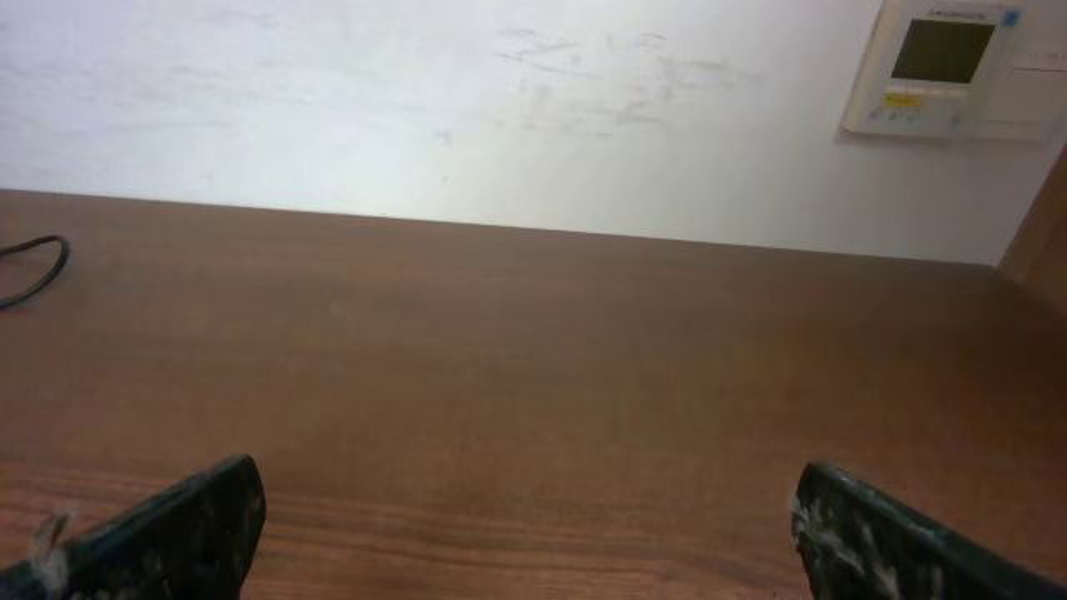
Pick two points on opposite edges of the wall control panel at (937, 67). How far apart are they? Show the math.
Physical span ≈ 14.0 cm
Edges: (862, 63), (1004, 72)
Apparent span = √((1004 - 862)² + (72 - 63)²) = 142 px
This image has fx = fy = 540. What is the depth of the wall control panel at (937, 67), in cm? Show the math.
Distance = focal length × physical span / apparent span = 540 × 14.0 / 142 = 53.2 cm
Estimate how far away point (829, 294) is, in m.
0.551
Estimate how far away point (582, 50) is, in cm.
53.7
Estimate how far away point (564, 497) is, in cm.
30.5
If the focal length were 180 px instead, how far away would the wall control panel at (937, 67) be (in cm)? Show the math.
Distance = focal length × physical span / apparent span = 180 × 14.0 / 142 = 17.7 cm
